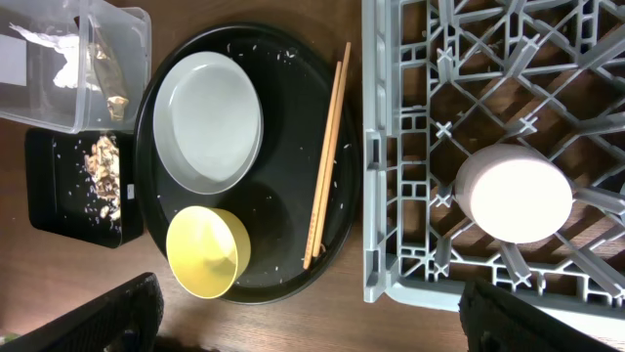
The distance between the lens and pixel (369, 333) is 37cm.
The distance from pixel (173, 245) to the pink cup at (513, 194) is 40cm.
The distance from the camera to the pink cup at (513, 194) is 20cm.
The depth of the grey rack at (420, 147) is 32cm.
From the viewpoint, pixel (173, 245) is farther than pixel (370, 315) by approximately 6cm.
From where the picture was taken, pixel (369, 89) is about 25cm away.
